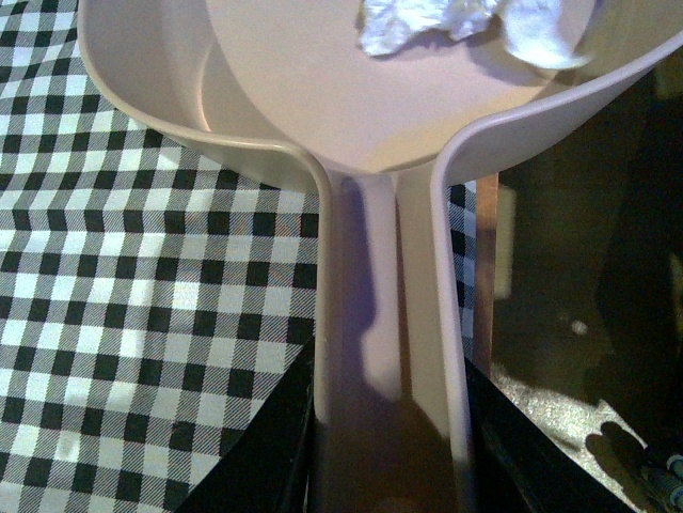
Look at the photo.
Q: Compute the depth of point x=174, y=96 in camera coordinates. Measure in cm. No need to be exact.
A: Point x=174, y=96 appears at a camera distance of 18cm.
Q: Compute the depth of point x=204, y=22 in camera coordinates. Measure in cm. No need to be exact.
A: Point x=204, y=22 appears at a camera distance of 19cm.
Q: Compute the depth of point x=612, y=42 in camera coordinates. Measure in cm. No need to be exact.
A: Point x=612, y=42 appears at a camera distance of 15cm.
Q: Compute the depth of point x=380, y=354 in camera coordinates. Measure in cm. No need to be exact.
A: Point x=380, y=354 appears at a camera distance of 9cm.
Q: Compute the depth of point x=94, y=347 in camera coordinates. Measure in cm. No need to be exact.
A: Point x=94, y=347 appears at a camera distance of 18cm.
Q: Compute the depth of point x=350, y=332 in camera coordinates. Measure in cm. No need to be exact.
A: Point x=350, y=332 appears at a camera distance of 9cm.
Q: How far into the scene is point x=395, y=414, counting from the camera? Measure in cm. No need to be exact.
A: The camera is separated from point x=395, y=414 by 9cm.
